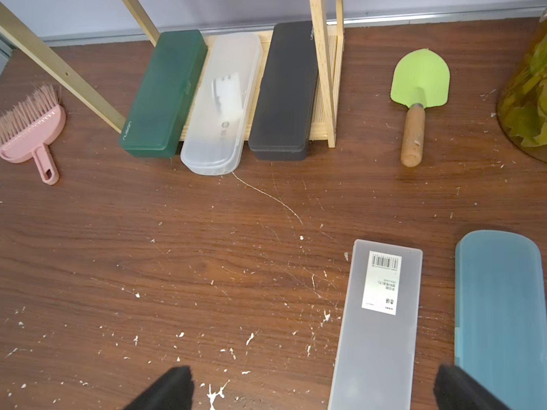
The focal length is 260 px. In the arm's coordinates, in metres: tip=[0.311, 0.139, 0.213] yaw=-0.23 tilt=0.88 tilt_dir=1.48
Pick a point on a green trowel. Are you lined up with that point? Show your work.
Green trowel: pixel (420, 74)
Where the gripper would land if lowered vertically: (334, 364)
Error right in the picture ≈ 0.133 m
Error up in the picture ≈ 0.346 m
Picture right, in the arm's axes = (cos(yaw), sin(yaw)) = (cos(-0.23), sin(-0.23)) = (0.974, -0.228)
Picture up, in the arm's axes = (-sin(yaw), cos(yaw)) = (0.228, 0.974)
Move = error right * picture right + error up * picture up = 0.133 * (0.974, -0.228) + 0.346 * (0.228, 0.974) = (0.208, 0.307) m
Goal = tip + move = (0.311, 0.139) + (0.208, 0.307) = (0.519, 0.446) m
Length of the move = sqrt(0.208^2 + 0.307^2) = 0.371 m
Lined up (within 0.02 m)? 0.371 >= 0.02, so no
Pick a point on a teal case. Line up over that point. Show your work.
Teal case: pixel (501, 308)
Where the gripper would land if lowered vertically: (334, 364)
Error right in the picture ≈ 0.160 m
Error up in the picture ≈ 0.048 m
Picture right, in the arm's axes = (cos(yaw), sin(yaw)) = (cos(-0.23), sin(-0.23)) = (0.974, -0.228)
Picture up, in the arm's axes = (-sin(yaw), cos(yaw)) = (0.228, 0.974)
Move = error right * picture right + error up * picture up = 0.160 * (0.974, -0.228) + 0.048 * (0.228, 0.974) = (0.167, 0.010) m
Goal = tip + move = (0.311, 0.139) + (0.167, 0.010) = (0.478, 0.149) m
Length of the move = sqrt(0.167^2 + 0.010^2) = 0.167 m
Lined up already (within 0.02 m)? 0.167 >= 0.02, so no
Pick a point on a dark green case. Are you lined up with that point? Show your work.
Dark green case: pixel (157, 117)
Where the gripper would land if lowered vertically: (334, 364)
Error right in the picture ≈ -0.239 m
Error up in the picture ≈ 0.296 m
Picture right, in the arm's axes = (cos(yaw), sin(yaw)) = (cos(-0.23), sin(-0.23)) = (0.974, -0.228)
Picture up, in the arm's axes = (-sin(yaw), cos(yaw)) = (0.228, 0.974)
Move = error right * picture right + error up * picture up = -0.239 * (0.974, -0.228) + 0.296 * (0.228, 0.974) = (-0.165, 0.343) m
Goal = tip + move = (0.311, 0.139) + (-0.165, 0.343) = (0.146, 0.482) m
Length of the move = sqrt((-0.165)^2 + 0.343^2) = 0.381 m
Lined up (within 0.02 m)? 0.381 >= 0.02, so no
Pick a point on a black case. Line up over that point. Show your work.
Black case: pixel (280, 133)
Where the gripper would land if lowered vertically: (334, 364)
Error right in the picture ≈ -0.056 m
Error up in the picture ≈ 0.243 m
Picture right, in the arm's axes = (cos(yaw), sin(yaw)) = (cos(-0.23), sin(-0.23)) = (0.974, -0.228)
Picture up, in the arm's axes = (-sin(yaw), cos(yaw)) = (0.228, 0.974)
Move = error right * picture right + error up * picture up = -0.056 * (0.974, -0.228) + 0.243 * (0.228, 0.974) = (0.001, 0.249) m
Goal = tip + move = (0.311, 0.139) + (0.001, 0.249) = (0.312, 0.388) m
Length of the move = sqrt(0.001^2 + 0.249^2) = 0.249 m
Lined up already (within 0.02 m)? 0.249 >= 0.02, so no
